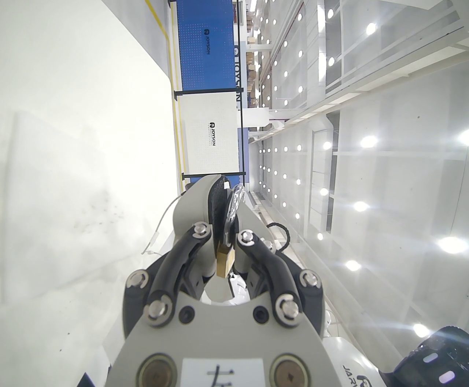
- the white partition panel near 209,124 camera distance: 122.3 in.
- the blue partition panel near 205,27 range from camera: 107.8 in.
